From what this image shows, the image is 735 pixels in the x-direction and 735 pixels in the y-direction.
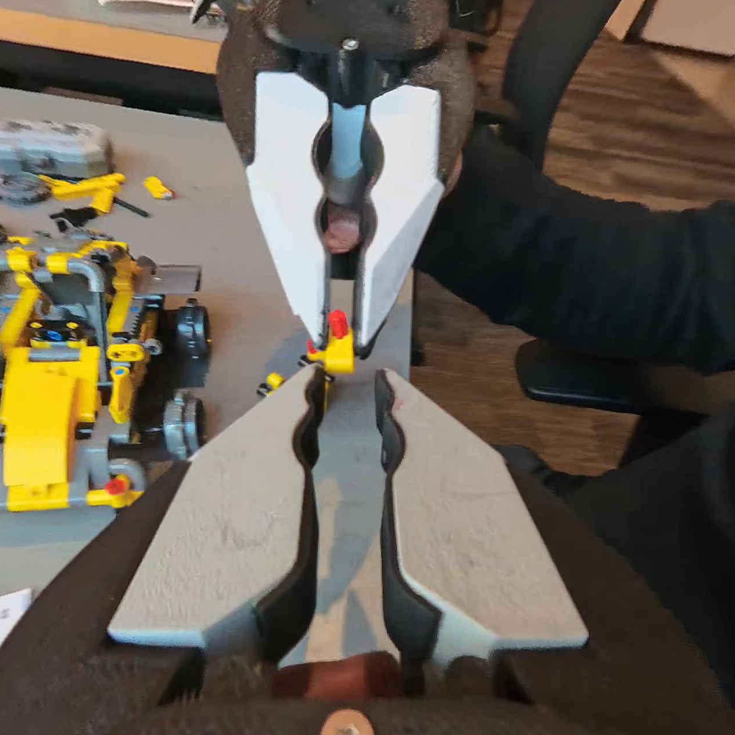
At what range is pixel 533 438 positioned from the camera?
120.6 centimetres

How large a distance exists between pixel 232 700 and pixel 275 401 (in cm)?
6.9

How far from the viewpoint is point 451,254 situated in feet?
1.118

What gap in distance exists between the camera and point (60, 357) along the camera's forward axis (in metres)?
0.226

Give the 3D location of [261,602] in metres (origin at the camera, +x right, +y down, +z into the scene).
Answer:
(-0.016, 0.034, 0.064)

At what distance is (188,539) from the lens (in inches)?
2.91

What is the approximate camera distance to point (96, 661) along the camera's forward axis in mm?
55

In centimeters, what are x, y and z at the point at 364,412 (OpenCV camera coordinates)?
(-0.3, 3.1, 29.6)

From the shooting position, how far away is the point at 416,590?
0.219 feet

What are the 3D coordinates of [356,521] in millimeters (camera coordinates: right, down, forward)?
(-6, 84, 240)

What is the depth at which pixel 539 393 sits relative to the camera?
0.407 meters

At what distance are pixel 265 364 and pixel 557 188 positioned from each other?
0.787 feet

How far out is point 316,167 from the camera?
15.8 cm

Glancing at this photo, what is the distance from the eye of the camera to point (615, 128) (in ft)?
10.365

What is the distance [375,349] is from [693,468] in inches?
7.92

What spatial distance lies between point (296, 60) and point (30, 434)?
0.619 ft
